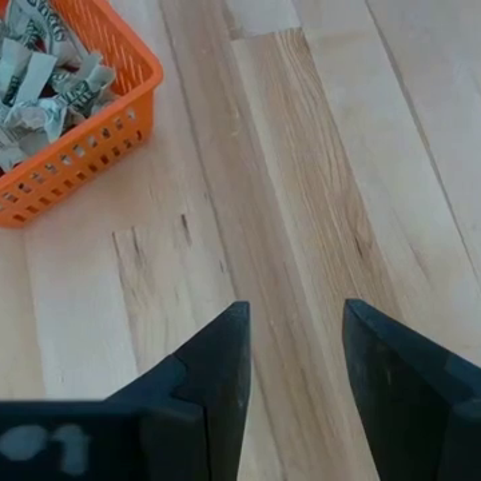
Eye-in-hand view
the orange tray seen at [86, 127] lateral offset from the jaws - 3.2 inches left
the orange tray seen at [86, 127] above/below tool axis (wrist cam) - 1.6 inches up
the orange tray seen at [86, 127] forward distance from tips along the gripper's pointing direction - 3.3 inches
